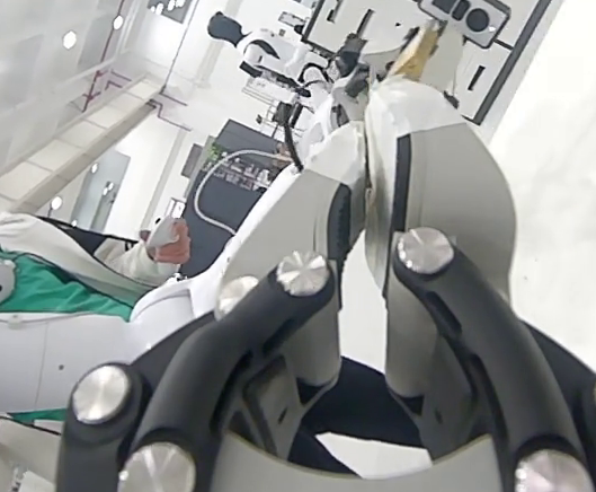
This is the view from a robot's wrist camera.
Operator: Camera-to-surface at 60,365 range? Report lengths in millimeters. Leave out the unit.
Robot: 579
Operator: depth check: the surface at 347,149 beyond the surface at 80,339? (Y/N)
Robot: N
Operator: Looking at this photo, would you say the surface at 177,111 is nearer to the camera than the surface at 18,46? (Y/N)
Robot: N
